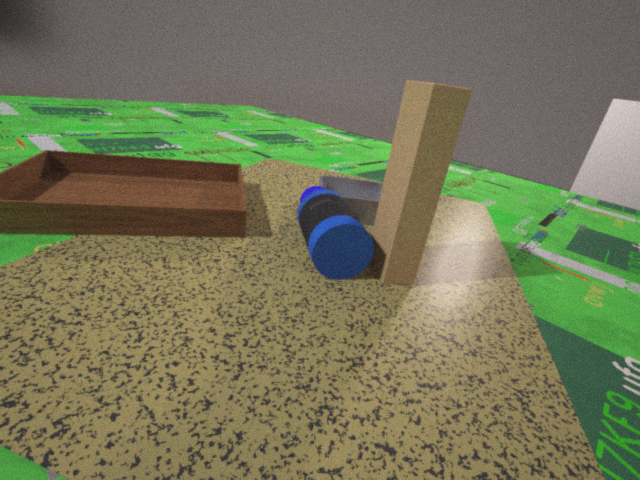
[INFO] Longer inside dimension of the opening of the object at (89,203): 187 mm
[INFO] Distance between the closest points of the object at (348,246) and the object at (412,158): 11 mm
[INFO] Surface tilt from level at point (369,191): 90°
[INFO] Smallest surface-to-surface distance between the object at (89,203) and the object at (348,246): 43 mm
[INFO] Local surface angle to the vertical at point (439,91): 0°
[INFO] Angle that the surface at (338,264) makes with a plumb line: 0°
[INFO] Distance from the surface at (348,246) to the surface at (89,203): 189 mm
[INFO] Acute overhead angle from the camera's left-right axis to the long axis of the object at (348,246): 78°
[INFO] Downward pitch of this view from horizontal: 26°
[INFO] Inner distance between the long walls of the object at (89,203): 136 mm
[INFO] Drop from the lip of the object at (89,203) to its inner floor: 22 mm
